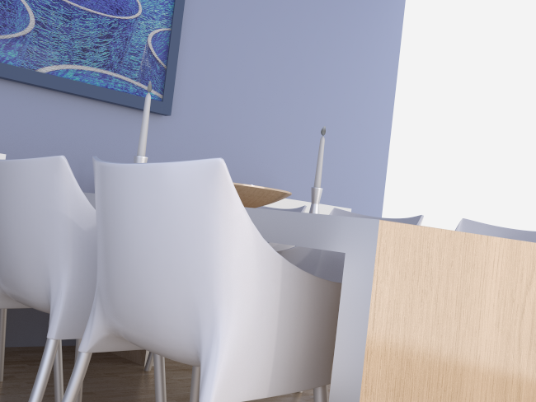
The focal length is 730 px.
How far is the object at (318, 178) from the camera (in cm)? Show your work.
Opposite edges: (323, 127), (314, 213)
Physical size ≈ 31.0 cm
Size in pixels = √((323 - 314)² + (213 - 127)²) = 86 px
Distance = focal length × physical size / size in pixels = 730 × 31.0 / 86 = 263.1 cm
